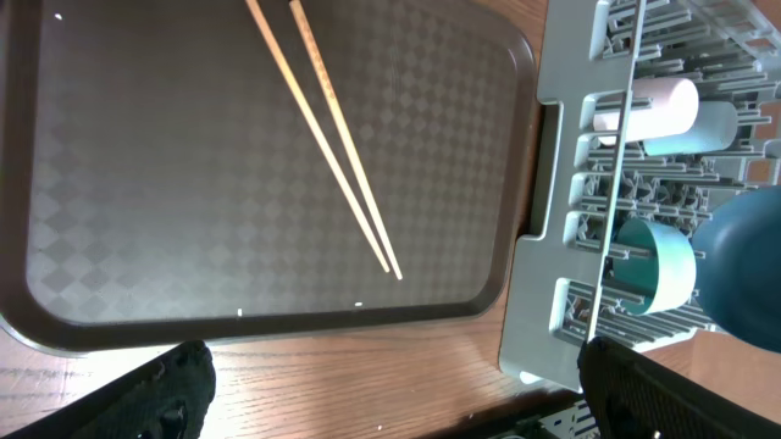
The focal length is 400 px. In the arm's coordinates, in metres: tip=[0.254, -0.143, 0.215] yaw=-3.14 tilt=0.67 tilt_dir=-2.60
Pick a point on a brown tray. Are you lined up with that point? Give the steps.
Brown tray: at (177, 221)
Spot straight below the gripper: (213, 231)
Offset right in the image ~ -0.022 m
Offset up in the image ~ 0.009 m
Image right, in the arm's axes = (cos(yaw), sin(yaw)) = (cos(-3.14), sin(-3.14)) = (-1.000, -0.002)
Image up, in the arm's axes = (-sin(yaw), cos(yaw)) = (0.002, -1.000)
Move = offset right * image right + offset up * image up = -0.022 * (-1.000, -0.002) + 0.009 * (0.002, -1.000) = (0.022, -0.009) m
Goal = tip + move = (0.254, -0.143) + (0.022, -0.009) = (0.276, -0.152) m
Length of the move = sqrt(0.022**2 + (-0.009)**2) = 0.024 m
Lined up (within 0.02 m)? 0.024 >= 0.02, so no
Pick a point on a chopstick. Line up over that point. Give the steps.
Chopstick: at (354, 159)
Spot straight below the gripper: (213, 231)
Offset right in the image ~ 0.110 m
Offset up in the image ~ 0.053 m
Image right, in the arm's axes = (cos(yaw), sin(yaw)) = (cos(-3.14), sin(-3.14)) = (-1.000, -0.002)
Image up, in the arm's axes = (-sin(yaw), cos(yaw)) = (0.002, -1.000)
Move = offset right * image right + offset up * image up = 0.110 * (-1.000, -0.002) + 0.053 * (0.002, -1.000) = (-0.110, -0.053) m
Goal = tip + move = (0.254, -0.143) + (-0.110, -0.053) = (0.144, -0.196) m
Length of the move = sqrt((-0.110)**2 + (-0.053)**2) = 0.122 m
Lined up before moving (within 0.02 m)? 0.122 >= 0.02, so no
